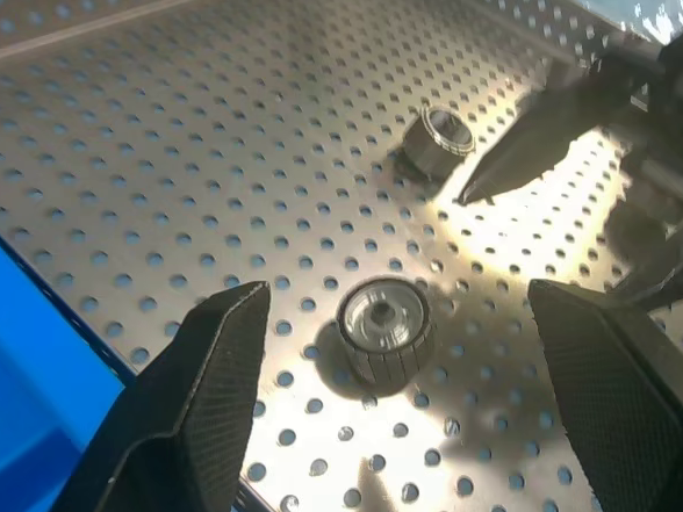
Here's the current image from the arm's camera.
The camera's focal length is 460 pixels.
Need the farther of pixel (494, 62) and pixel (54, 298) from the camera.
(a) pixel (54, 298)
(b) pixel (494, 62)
b
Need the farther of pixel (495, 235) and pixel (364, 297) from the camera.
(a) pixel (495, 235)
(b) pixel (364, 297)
a
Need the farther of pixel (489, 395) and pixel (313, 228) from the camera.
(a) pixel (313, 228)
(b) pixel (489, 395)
a
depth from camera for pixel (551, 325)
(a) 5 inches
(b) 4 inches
b
